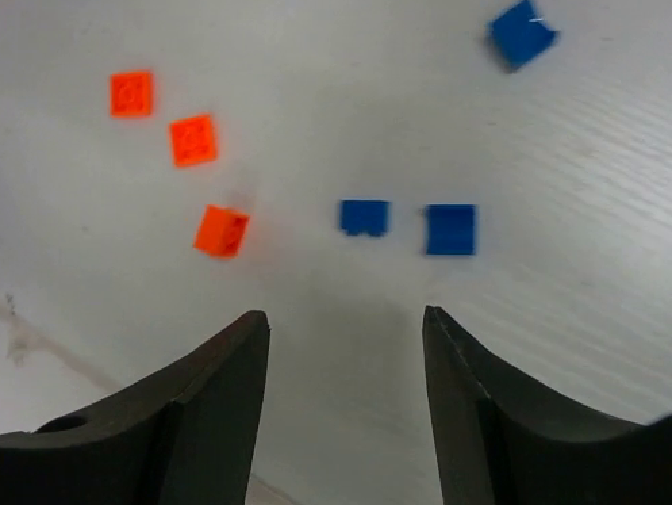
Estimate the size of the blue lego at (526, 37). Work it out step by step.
Real size ≈ 1.7 cm
Edge pixels: (506, 10), (538, 54)
Size in pixels = √((538 - 506)² + (54 - 10)²) = 54 px
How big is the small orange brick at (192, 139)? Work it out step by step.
Real size ≈ 1.7 cm
Edge pixels: (188, 119), (198, 163)
Size in pixels = √((198 - 188)² + (163 - 119)²) = 45 px
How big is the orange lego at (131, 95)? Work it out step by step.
Real size ≈ 1.7 cm
Edge pixels: (131, 72), (131, 117)
Size in pixels = 117 - 72 = 45 px
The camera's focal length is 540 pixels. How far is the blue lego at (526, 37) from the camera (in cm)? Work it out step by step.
Distance from the camera = focal length · real size / size in pixels = 540 · 1.7 / 54 = 17.0 cm
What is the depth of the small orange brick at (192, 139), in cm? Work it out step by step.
Distance from the camera = focal length · real size / size in pixels = 540 · 1.7 / 45 = 20.4 cm
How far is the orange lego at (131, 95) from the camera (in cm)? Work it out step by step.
Distance from the camera = focal length · real size / size in pixels = 540 · 1.7 / 45 = 20.4 cm
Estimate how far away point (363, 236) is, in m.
0.183
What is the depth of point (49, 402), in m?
0.209
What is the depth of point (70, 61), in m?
0.209
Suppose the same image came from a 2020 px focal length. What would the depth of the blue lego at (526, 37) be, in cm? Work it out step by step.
Distance from the camera = focal length · real size / size in pixels = 2020 · 1.7 / 54 = 63.6 cm
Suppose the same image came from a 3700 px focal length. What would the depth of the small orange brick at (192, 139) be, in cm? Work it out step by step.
Distance from the camera = focal length · real size / size in pixels = 3700 · 1.7 / 45 = 139.8 cm
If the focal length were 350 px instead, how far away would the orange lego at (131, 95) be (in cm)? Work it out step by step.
Distance from the camera = focal length · real size / size in pixels = 350 · 1.7 / 45 = 13.2 cm
